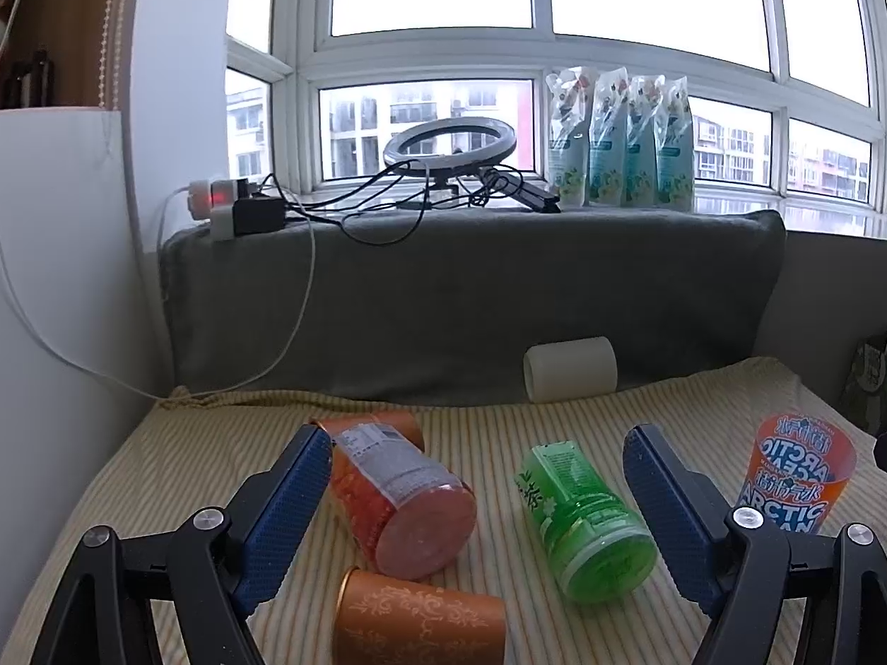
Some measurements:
Q: Suppose a toy car drives from the green cup at (582, 528) straight to the photo's right side. Does it have to cross the middle of the photo?
A: No.
Q: If someone named the wrong side of the orange patterned cup at (416, 627) for the white roll from the camera's view, which side would a correction say: left or right?
A: Right.
Q: If the arm swaps the places of the green cup at (582, 528) and the orange patterned cup at (416, 627), which way does the green cup at (582, 528) travel in the image, right or left?
A: Left.
